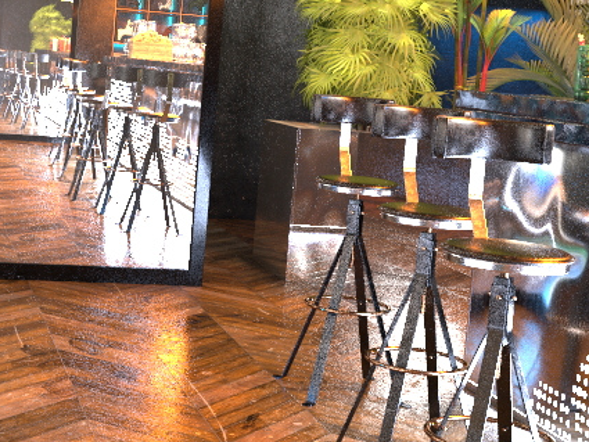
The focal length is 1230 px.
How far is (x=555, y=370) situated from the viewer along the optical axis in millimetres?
4316

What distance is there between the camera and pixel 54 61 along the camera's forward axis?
620cm

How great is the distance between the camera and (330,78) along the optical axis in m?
6.95

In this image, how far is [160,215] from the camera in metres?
6.48

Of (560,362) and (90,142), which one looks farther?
(90,142)

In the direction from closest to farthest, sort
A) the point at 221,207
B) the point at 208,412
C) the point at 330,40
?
the point at 208,412 → the point at 330,40 → the point at 221,207

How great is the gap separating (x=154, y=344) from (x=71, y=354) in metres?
0.42

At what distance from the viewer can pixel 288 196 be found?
6.97 m

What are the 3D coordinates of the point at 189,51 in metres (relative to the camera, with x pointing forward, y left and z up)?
(6.40, 0.55, 0.89)

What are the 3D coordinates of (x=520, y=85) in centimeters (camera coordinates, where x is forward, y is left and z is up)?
(1001, -181, 110)

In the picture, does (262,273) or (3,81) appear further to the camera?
(262,273)

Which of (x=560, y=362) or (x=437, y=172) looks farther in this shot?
(x=437, y=172)

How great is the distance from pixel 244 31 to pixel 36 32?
10.8 ft

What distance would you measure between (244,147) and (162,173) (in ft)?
9.79

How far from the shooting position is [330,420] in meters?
4.32

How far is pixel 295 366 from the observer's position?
16.5 ft

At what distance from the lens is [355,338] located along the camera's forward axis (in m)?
5.66

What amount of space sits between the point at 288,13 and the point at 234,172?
4.23 feet

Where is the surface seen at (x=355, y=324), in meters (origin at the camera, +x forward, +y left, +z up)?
(5.96, -0.29, -0.49)

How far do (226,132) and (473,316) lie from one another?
185 inches

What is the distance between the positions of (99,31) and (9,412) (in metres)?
2.73

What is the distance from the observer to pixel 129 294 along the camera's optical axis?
243 inches

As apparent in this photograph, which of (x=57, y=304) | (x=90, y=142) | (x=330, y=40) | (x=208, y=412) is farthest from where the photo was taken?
(x=330, y=40)
